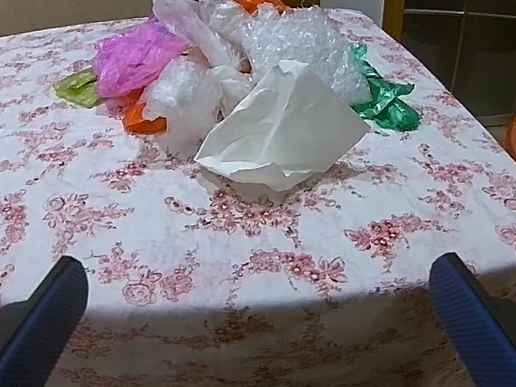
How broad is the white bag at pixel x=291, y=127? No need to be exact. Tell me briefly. Around 91 millimetres, I'd say.
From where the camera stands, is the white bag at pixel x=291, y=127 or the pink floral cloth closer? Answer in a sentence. The pink floral cloth is nearer.
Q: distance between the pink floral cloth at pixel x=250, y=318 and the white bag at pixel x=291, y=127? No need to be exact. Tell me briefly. 140 millimetres
